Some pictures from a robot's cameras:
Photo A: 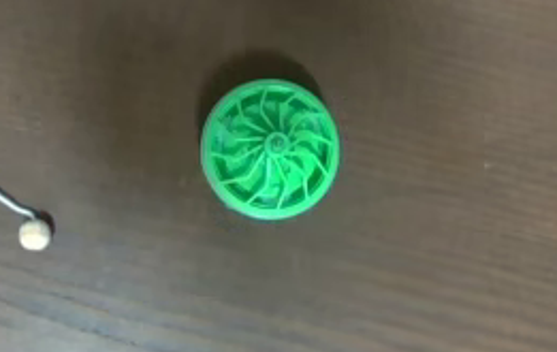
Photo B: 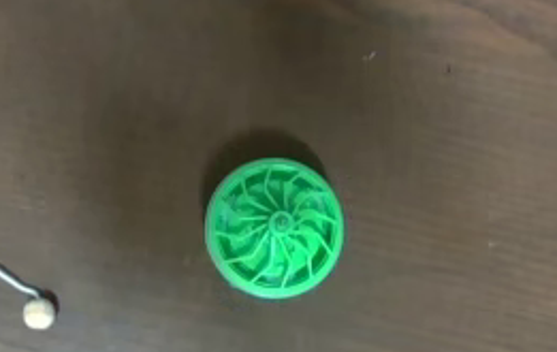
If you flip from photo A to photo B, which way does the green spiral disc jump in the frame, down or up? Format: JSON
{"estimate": "down"}

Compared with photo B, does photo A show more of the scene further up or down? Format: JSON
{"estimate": "down"}

